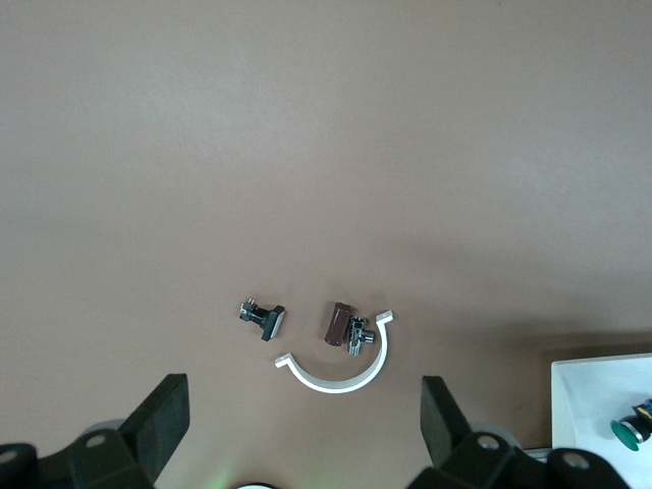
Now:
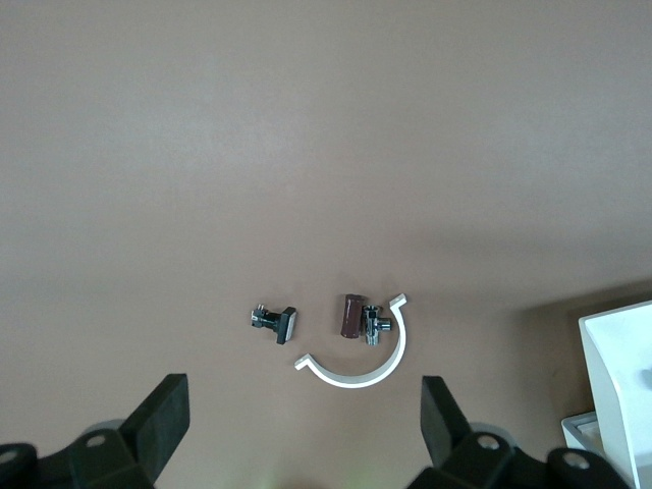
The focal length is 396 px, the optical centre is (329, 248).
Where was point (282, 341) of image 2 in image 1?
[267, 338]
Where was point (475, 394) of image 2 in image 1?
hidden
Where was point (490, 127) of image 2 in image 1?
[501, 166]
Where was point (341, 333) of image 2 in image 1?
[325, 339]
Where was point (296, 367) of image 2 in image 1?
[276, 364]
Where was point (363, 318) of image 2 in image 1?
[348, 327]
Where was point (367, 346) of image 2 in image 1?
[347, 355]
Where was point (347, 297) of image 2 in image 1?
[337, 306]
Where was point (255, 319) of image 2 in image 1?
[243, 312]
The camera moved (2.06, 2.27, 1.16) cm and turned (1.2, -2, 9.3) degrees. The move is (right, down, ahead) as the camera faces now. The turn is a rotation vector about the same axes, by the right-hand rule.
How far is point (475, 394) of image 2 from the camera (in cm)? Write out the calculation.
Match in image 1: hidden, so can't triangulate
Depth ≈ 62.2 cm
